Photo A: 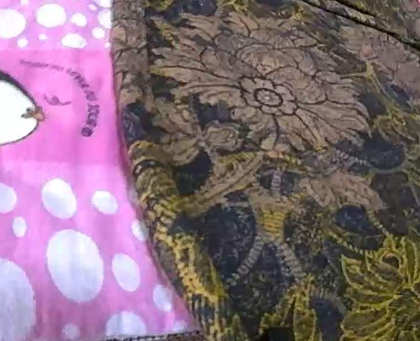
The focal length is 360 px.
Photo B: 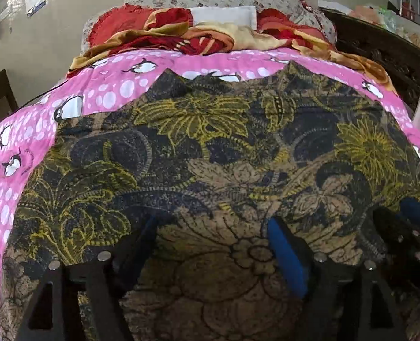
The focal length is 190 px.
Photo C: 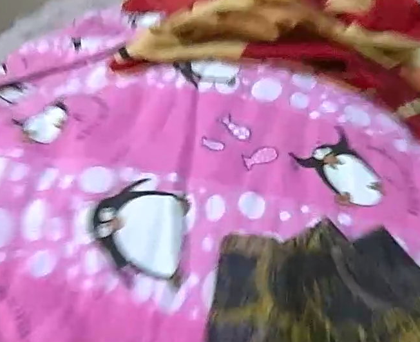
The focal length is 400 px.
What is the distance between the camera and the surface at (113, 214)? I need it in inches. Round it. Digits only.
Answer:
8
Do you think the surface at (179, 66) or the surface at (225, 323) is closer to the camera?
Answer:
surface at (225, 323)
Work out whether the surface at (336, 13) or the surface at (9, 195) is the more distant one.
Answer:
surface at (336, 13)
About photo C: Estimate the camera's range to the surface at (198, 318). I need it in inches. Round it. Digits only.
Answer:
7
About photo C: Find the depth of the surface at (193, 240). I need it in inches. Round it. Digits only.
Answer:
7
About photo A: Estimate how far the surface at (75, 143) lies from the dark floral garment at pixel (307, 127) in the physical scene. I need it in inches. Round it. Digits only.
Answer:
5
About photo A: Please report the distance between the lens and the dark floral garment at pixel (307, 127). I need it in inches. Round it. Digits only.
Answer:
7
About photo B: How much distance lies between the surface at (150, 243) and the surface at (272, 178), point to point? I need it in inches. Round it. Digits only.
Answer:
4
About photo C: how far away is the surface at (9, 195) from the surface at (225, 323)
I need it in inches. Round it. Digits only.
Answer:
6
